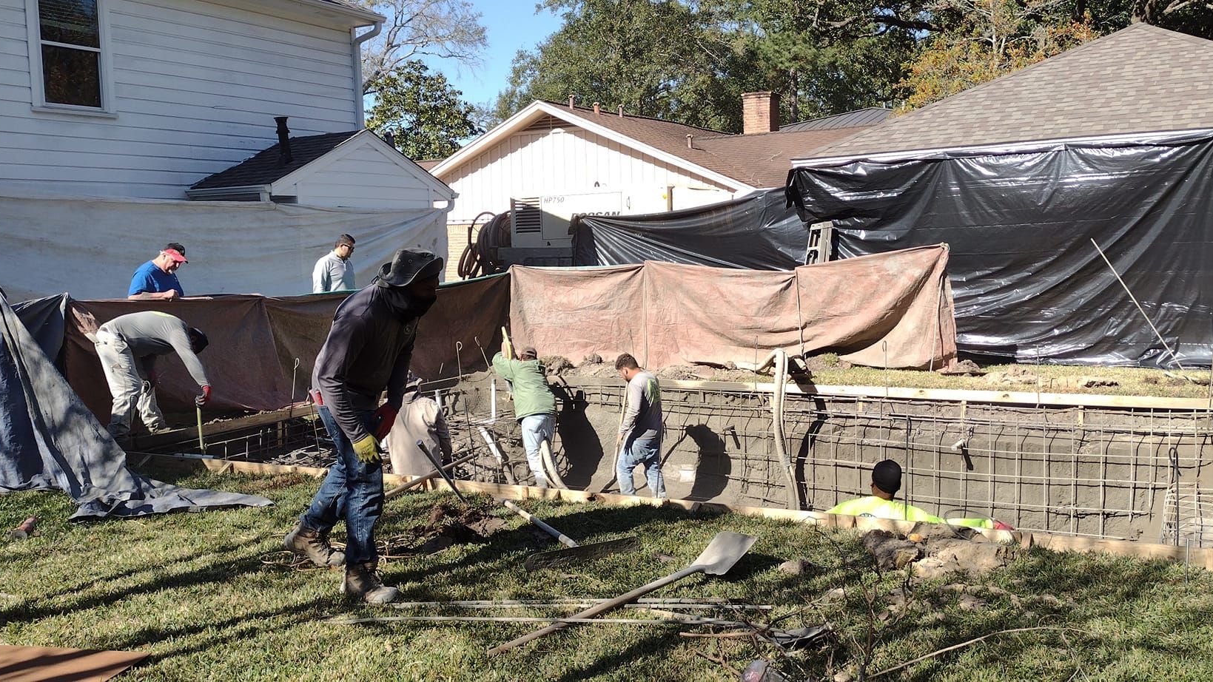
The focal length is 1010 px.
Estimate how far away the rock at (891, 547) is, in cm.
523.4
